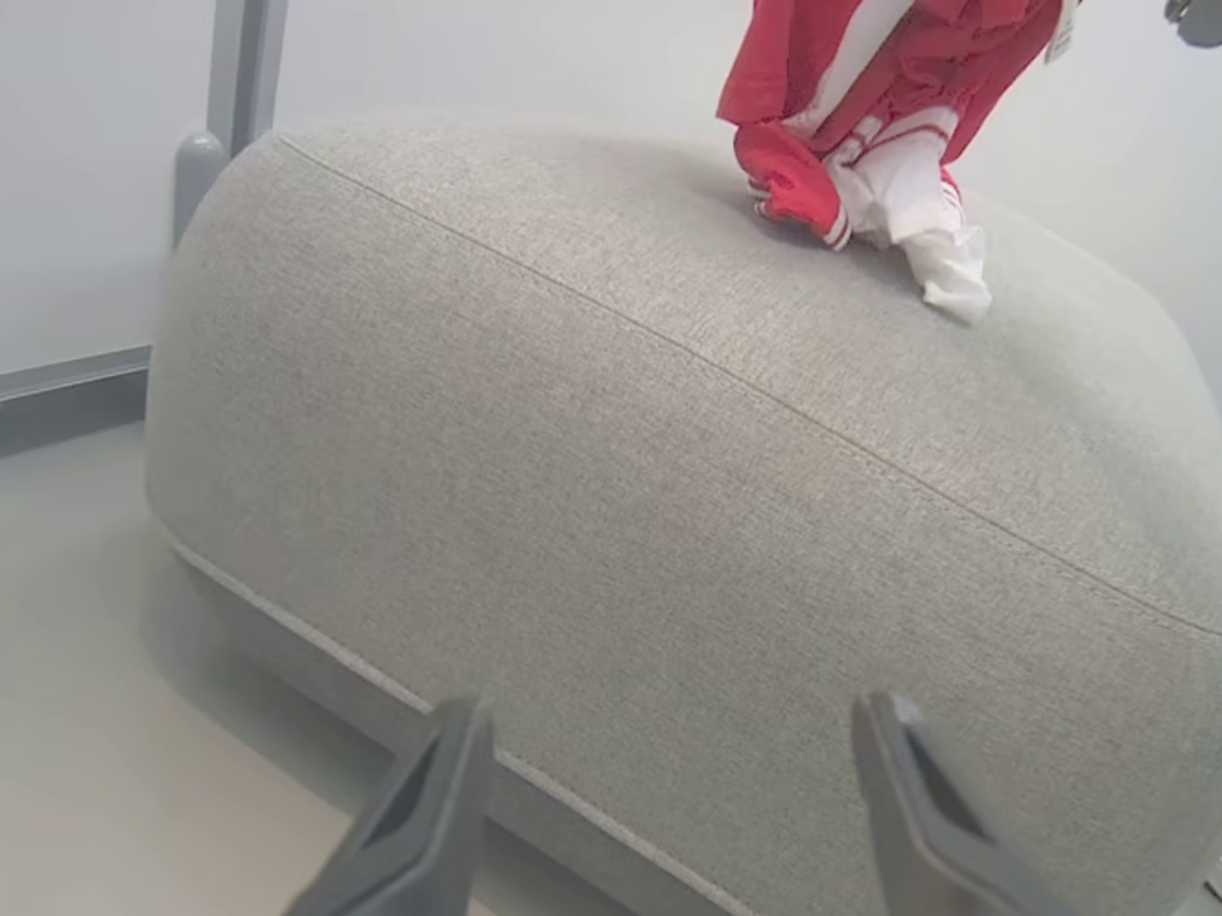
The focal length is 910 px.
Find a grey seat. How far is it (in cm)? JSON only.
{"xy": [706, 467], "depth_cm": 33.8}
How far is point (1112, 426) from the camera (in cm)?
37.8
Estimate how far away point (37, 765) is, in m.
0.45
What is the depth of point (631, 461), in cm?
34.5
